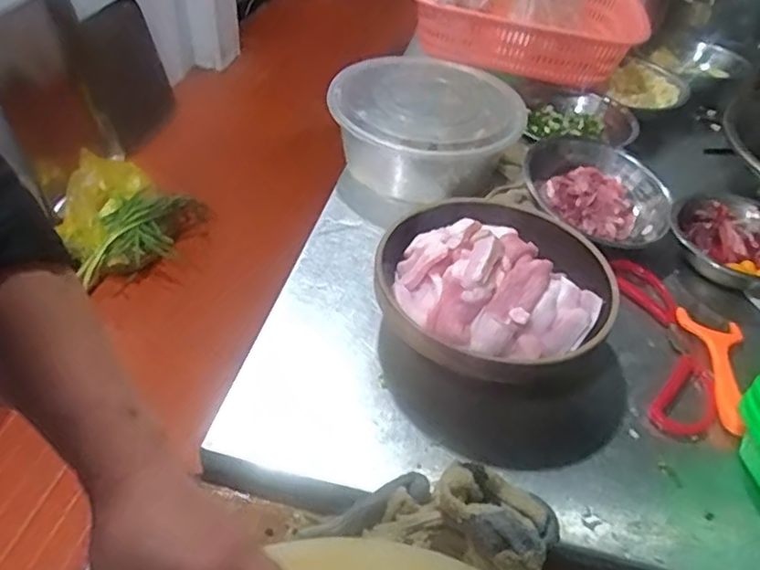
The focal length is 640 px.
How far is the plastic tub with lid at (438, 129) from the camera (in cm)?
81.2
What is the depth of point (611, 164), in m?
0.756
